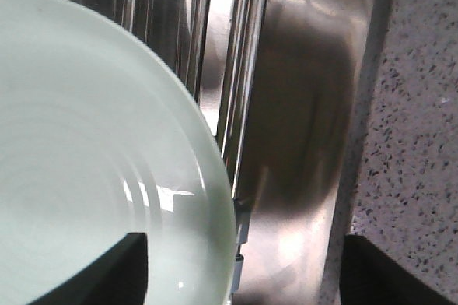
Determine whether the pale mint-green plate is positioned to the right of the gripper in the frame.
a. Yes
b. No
b.
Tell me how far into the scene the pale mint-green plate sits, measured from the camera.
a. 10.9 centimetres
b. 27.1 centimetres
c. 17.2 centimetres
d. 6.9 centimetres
c.
